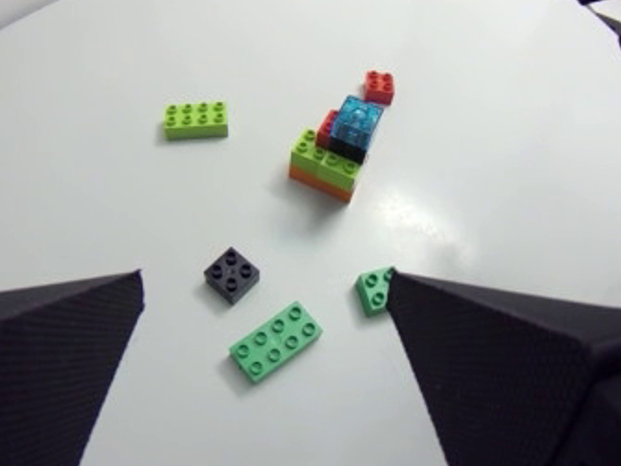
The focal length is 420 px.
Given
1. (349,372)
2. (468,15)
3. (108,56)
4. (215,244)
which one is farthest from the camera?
(468,15)

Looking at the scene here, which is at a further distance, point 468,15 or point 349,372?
point 468,15

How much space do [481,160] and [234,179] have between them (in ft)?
0.87

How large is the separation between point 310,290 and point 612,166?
0.44m

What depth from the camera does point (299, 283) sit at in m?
0.34

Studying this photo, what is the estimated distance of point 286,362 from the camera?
1.007 ft

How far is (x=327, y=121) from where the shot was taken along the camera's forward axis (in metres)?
0.36

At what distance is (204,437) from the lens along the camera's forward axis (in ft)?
0.91

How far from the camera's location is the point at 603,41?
0.63m

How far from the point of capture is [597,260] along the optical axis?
0.38 metres

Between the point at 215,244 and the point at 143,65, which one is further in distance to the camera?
the point at 143,65

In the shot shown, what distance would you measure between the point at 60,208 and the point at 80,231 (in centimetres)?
3.6

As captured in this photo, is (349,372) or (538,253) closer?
(349,372)

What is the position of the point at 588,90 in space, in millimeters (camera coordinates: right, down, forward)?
(449, -202, 534)

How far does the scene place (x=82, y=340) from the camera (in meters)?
0.08

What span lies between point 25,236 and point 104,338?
0.32 m

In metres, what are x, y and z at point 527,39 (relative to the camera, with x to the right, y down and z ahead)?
(0.369, -0.299, 0.577)

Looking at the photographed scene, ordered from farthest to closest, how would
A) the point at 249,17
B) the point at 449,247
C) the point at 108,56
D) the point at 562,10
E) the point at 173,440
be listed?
the point at 562,10 → the point at 249,17 → the point at 108,56 → the point at 449,247 → the point at 173,440

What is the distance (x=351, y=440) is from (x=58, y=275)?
274 mm

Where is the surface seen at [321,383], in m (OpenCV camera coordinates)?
(0.010, 0.115, 0.307)

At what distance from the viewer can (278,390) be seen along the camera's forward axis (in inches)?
11.85

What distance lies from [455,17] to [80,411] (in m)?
0.68

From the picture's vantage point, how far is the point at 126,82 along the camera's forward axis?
43.5 cm
